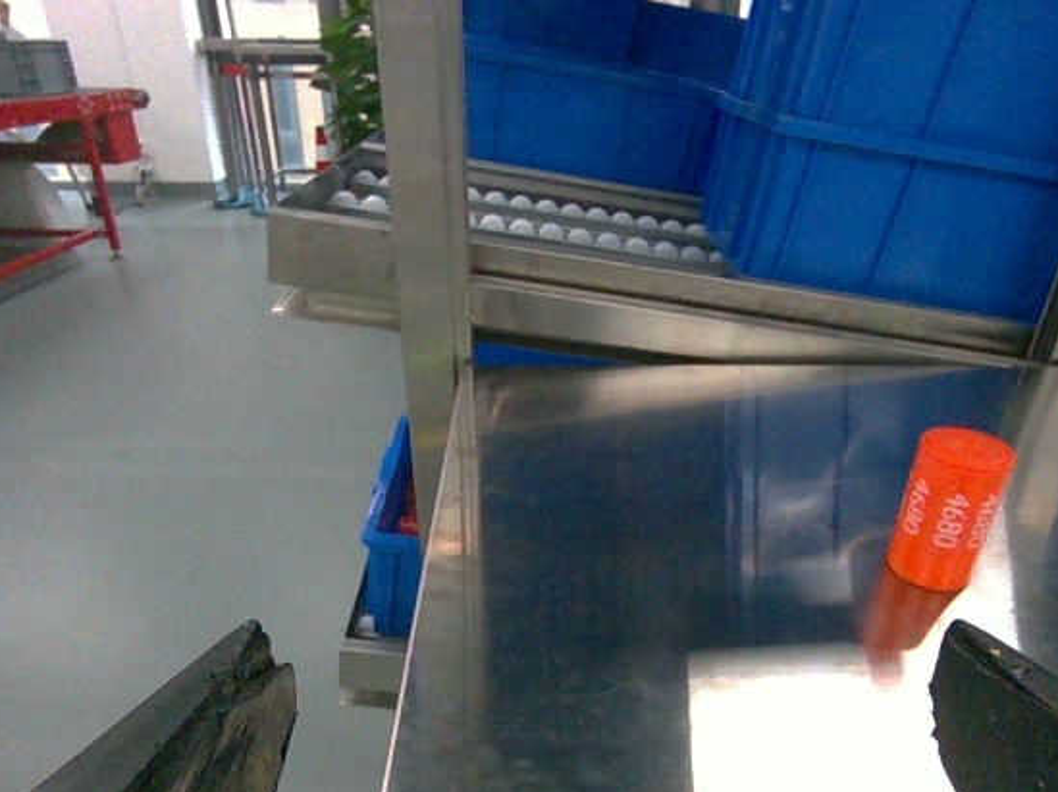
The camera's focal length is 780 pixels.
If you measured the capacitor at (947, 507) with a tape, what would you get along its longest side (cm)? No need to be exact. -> It measures roughly 10 centimeters.
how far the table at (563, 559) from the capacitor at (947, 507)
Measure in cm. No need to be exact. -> Roughly 22 centimeters.
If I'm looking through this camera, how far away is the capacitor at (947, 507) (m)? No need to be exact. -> Approximately 0.42 meters.
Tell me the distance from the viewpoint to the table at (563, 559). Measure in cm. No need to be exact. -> About 47 centimeters from the camera.
